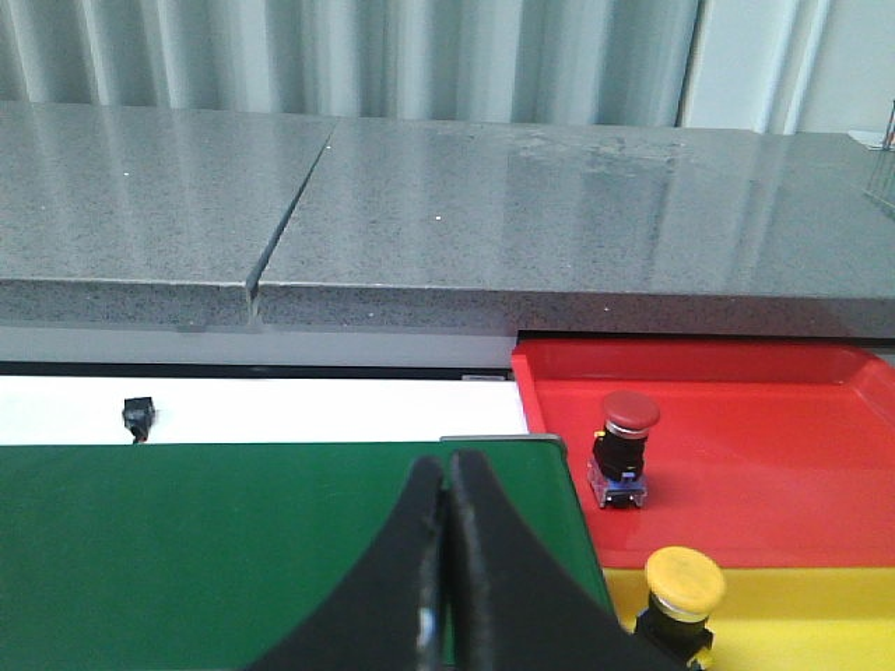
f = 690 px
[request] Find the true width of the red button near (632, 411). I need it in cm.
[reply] 3.5 cm.
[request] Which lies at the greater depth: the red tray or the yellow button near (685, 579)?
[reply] The red tray.
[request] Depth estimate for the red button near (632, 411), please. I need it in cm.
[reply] 45.1 cm.
